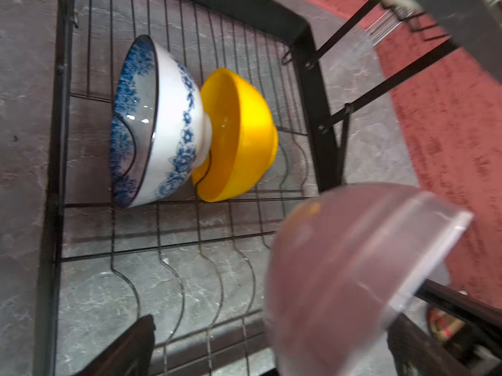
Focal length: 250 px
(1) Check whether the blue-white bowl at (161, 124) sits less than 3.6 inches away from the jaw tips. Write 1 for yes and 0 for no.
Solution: 0
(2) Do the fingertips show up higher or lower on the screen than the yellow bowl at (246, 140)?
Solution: lower
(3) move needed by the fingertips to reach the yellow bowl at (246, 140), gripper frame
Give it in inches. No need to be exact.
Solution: left: 1 inch, then up: 1 inch, then forward: 5 inches
